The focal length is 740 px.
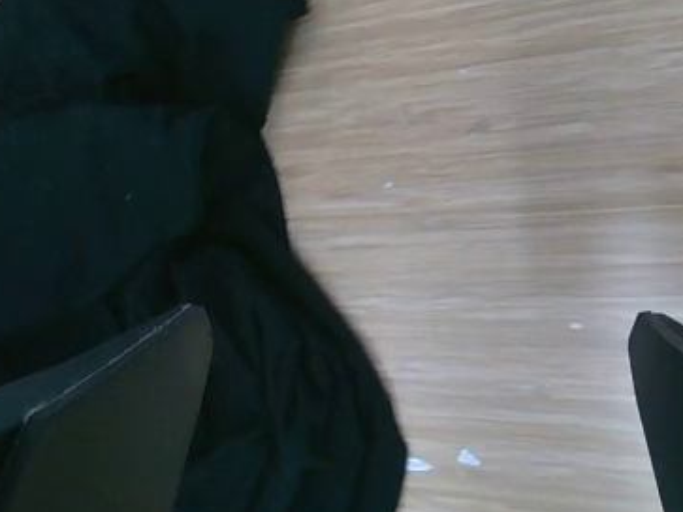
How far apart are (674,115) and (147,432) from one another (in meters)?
0.23

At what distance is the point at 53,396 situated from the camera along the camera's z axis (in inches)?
3.83

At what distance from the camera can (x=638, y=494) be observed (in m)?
0.29

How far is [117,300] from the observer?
14.25 inches

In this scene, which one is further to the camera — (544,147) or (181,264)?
(181,264)

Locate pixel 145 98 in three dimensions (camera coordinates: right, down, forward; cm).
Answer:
(-9.0, -7.4, 35.5)

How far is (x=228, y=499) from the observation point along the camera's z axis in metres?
0.38

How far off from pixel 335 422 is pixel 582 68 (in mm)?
186

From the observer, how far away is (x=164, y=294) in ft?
1.14

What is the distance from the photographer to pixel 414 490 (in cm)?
34.5

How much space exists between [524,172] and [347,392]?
4.98 inches

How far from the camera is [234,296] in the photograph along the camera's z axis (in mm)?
343

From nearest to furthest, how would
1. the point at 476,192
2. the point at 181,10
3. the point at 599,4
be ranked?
the point at 599,4
the point at 476,192
the point at 181,10

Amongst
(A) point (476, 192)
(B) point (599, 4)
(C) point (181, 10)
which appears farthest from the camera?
(C) point (181, 10)

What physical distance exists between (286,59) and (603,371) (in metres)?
0.20

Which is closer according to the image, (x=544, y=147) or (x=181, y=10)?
(x=544, y=147)

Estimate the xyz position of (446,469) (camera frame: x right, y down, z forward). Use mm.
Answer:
(48, 97, 335)

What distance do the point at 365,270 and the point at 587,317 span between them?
103 mm

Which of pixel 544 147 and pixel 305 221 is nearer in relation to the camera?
pixel 544 147

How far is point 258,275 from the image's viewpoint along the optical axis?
35.0cm

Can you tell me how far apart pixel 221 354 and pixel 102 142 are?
0.11 metres

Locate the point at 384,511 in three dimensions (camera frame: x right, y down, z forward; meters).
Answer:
(0.021, 0.119, 0.348)

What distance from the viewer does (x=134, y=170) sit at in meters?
0.33
